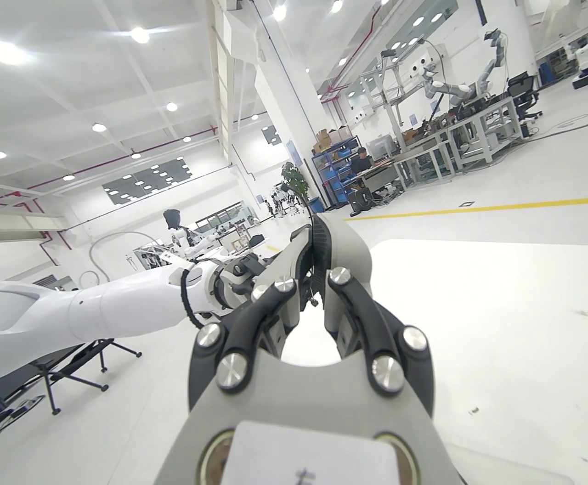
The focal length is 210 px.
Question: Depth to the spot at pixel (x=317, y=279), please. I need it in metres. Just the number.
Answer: 0.114

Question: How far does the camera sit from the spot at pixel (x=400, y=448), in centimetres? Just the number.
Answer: 4.7

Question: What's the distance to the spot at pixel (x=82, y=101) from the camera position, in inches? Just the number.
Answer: 160.2

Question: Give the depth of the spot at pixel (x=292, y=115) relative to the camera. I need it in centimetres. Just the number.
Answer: 420.4

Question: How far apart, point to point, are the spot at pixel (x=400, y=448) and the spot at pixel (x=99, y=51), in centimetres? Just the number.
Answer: 588.5

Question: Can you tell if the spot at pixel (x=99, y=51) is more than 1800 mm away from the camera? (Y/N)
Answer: Y

